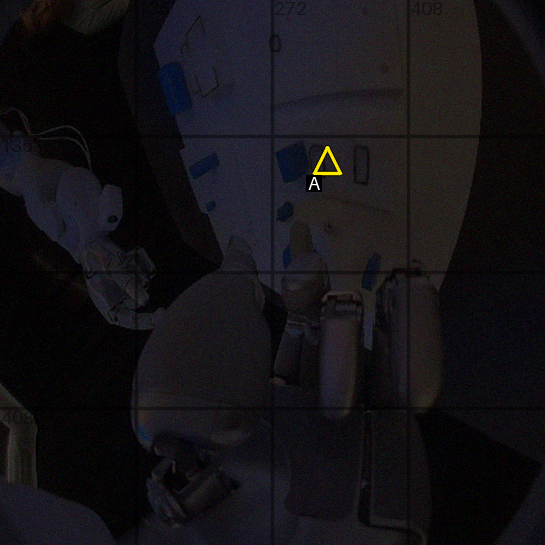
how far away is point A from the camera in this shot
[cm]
approximately 13.4cm
